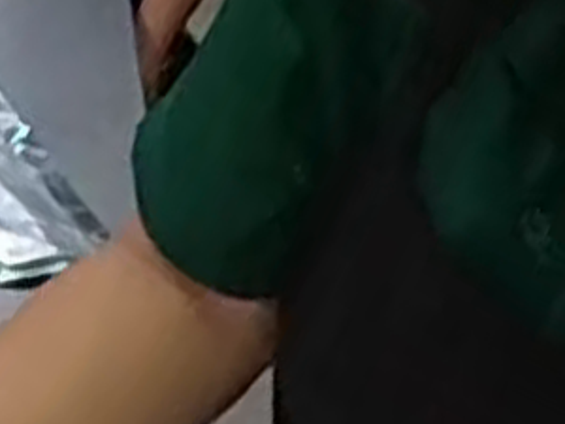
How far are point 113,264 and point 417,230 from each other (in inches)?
6.48

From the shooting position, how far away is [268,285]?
2.113ft

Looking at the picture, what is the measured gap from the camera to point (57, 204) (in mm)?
1121

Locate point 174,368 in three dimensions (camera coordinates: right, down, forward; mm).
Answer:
(-49, 72, 664)

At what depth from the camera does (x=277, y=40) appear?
606 millimetres

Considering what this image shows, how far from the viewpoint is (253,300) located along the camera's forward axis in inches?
25.66

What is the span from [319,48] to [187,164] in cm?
10.1

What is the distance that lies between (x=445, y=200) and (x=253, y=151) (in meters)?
0.106

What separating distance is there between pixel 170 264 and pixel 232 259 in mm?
33

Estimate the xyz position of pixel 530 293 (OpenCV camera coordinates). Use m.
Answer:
(0.089, 0.029, 0.515)

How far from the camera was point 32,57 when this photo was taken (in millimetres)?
1809

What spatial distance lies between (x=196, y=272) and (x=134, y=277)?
0.029 metres

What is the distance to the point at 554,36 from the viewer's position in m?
0.501

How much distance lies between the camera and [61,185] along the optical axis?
1156 millimetres

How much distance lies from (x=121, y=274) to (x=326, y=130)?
133 mm

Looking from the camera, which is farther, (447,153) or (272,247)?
(272,247)

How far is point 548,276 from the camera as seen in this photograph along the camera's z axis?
51.1 cm

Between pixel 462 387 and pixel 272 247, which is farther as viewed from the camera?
pixel 272 247

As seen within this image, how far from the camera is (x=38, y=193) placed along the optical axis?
1135mm

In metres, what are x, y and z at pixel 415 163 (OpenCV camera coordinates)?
(0.052, -0.019, 0.561)
